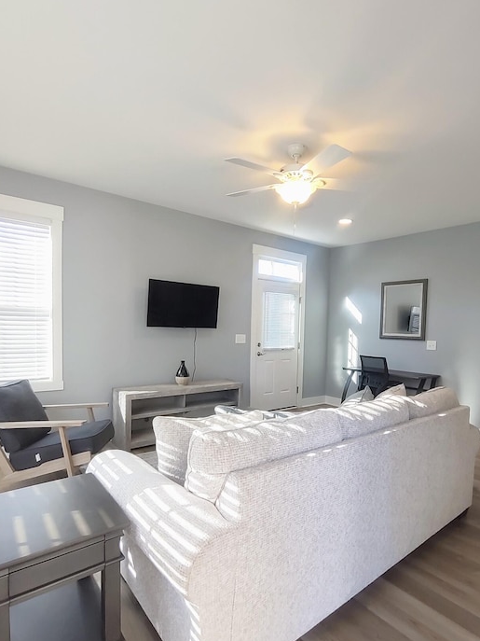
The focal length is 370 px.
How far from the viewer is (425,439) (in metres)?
1.91

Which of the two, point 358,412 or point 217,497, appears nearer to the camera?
point 217,497

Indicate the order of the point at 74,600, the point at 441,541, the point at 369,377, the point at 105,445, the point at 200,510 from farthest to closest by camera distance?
1. the point at 369,377
2. the point at 105,445
3. the point at 441,541
4. the point at 74,600
5. the point at 200,510

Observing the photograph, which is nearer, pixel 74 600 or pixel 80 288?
pixel 74 600

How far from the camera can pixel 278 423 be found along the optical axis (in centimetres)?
148

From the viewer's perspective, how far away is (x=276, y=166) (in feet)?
9.88

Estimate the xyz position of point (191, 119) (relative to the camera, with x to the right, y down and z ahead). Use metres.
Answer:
(-0.30, -1.25, 2.43)

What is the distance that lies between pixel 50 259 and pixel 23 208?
0.47 meters

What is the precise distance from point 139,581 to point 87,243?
3124 millimetres

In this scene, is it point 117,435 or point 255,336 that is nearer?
point 117,435

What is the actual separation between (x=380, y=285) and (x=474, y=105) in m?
3.28

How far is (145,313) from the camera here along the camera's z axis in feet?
13.5

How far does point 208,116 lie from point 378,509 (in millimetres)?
2428

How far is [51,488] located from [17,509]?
20 cm

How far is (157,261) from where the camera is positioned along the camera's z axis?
4206 millimetres

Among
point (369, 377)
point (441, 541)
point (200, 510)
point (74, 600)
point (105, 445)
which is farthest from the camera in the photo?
point (369, 377)

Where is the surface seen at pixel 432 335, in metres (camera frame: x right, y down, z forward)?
(2.51, 0.21, 4.61)

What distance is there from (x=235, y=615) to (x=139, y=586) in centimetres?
57

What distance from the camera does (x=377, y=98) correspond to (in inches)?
82.5

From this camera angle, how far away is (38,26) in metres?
1.80

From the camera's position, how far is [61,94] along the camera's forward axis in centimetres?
226

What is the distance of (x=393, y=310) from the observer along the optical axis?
5.06 metres

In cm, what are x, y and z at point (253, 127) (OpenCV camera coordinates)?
(10, -123, 246)
